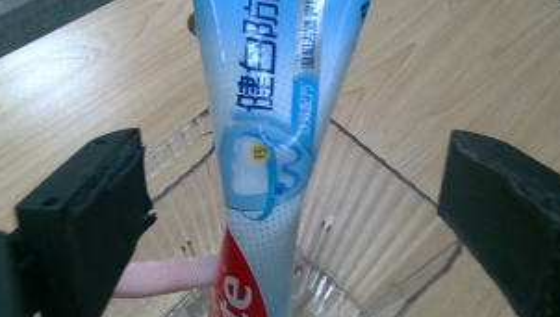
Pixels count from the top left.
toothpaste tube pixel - x=271, y=123
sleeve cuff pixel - Can't see any sleeve cuff
